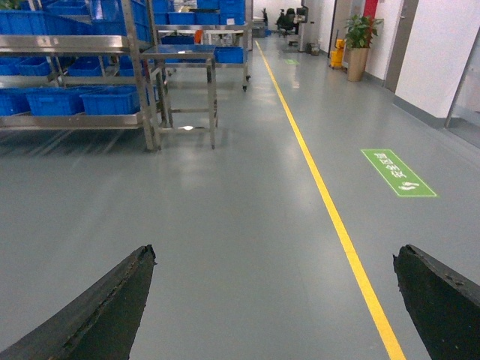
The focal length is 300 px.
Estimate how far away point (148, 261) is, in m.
0.095
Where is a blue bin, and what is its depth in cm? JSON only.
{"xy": [115, 100], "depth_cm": 224.4}
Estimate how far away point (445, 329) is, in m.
0.079
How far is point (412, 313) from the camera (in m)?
0.092
